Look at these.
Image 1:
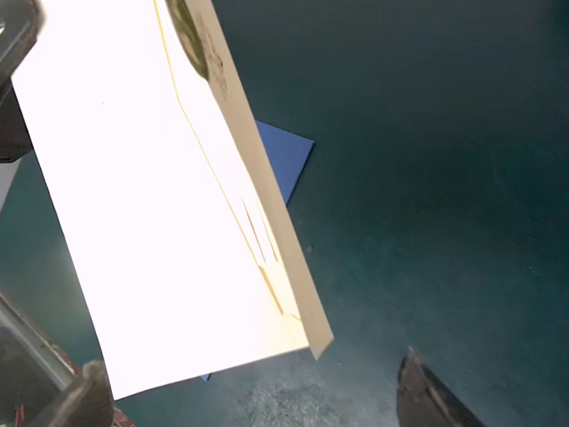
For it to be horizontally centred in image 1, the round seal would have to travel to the right.
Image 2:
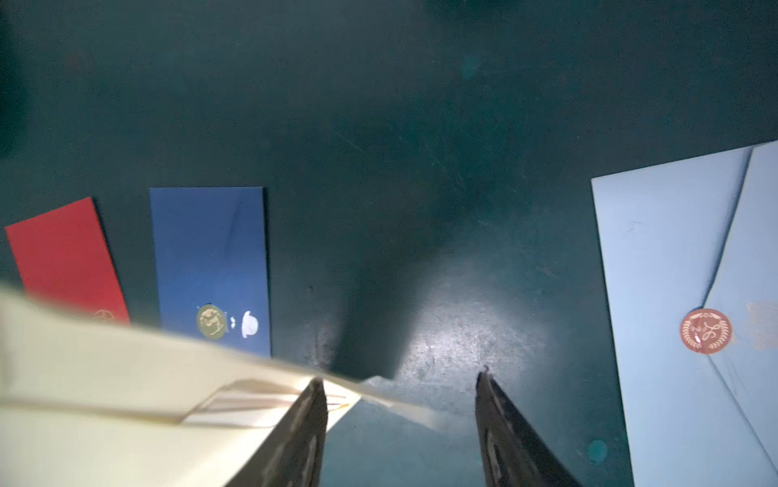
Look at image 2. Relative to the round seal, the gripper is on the left.
